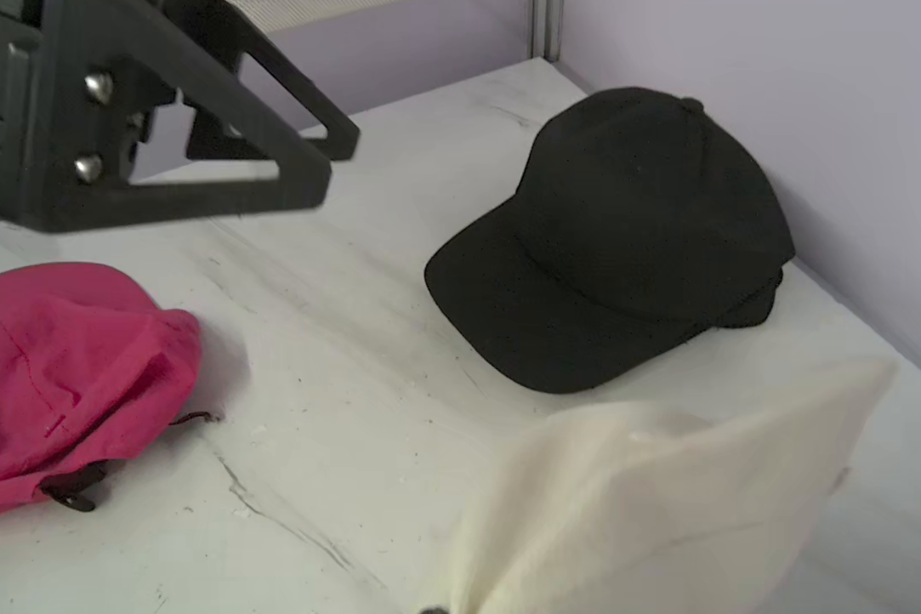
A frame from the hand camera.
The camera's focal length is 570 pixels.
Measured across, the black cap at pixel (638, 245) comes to 203 mm.
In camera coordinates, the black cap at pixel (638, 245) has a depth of 360 mm.
